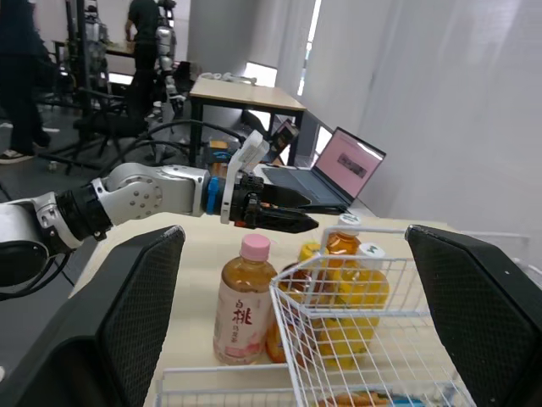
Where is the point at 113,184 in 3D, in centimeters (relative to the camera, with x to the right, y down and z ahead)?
(-17.8, -2.6, 36.7)

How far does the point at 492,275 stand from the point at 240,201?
33.9 centimetres

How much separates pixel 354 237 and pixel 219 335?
0.635 feet

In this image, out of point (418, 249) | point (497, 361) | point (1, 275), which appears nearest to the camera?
point (497, 361)

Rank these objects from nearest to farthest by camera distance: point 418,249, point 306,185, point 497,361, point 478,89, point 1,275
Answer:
1. point 497,361
2. point 418,249
3. point 1,275
4. point 478,89
5. point 306,185

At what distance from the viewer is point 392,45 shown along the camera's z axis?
4.007 feet

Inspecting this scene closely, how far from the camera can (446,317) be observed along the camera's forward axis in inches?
3.24

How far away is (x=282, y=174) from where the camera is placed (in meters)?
1.249

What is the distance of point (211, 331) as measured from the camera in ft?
1.414

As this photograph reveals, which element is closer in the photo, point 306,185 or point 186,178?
point 186,178

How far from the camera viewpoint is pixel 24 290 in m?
0.356

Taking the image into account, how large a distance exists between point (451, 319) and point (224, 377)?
35.8 centimetres

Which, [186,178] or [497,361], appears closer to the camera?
[497,361]

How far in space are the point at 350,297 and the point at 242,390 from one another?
153 millimetres

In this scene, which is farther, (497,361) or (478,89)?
(478,89)

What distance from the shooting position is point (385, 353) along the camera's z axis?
0.434 metres

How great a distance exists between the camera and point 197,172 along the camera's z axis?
40.6 centimetres

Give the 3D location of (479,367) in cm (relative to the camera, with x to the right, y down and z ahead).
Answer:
(4.4, 3.4, 7.0)

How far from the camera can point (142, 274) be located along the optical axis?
0.229ft

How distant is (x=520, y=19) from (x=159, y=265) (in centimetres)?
104.0

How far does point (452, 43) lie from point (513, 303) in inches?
44.03

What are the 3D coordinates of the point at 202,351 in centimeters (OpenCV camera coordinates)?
(-8.6, 17.6, 40.5)

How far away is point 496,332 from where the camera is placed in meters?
0.065
